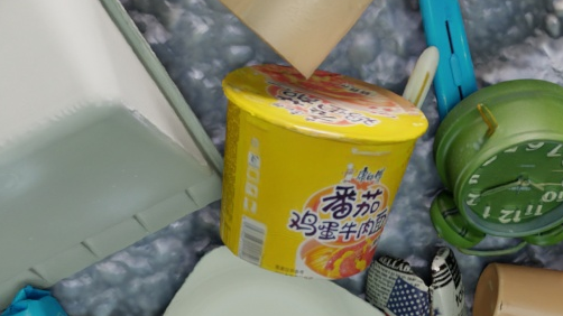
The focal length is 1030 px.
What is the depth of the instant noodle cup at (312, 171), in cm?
69.6
